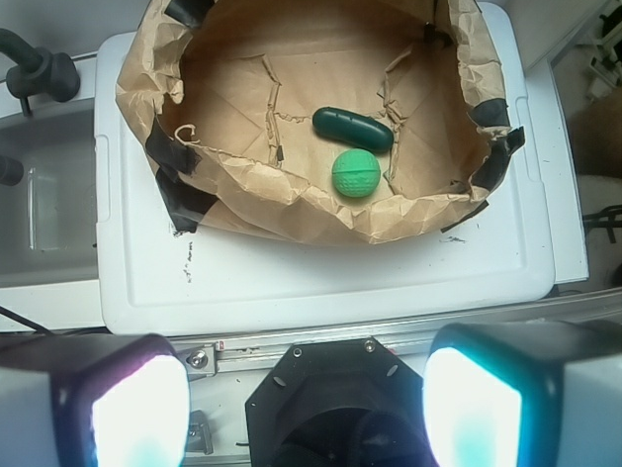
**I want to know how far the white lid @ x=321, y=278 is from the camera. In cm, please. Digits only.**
29.5

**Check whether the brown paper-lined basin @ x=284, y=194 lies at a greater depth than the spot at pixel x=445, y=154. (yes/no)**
No.

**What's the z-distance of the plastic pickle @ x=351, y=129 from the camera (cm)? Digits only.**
28.3

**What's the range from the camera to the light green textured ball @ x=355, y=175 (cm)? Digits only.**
26.4

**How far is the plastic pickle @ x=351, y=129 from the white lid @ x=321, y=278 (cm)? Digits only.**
13.3

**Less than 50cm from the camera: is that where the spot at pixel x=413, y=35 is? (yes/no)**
Yes.

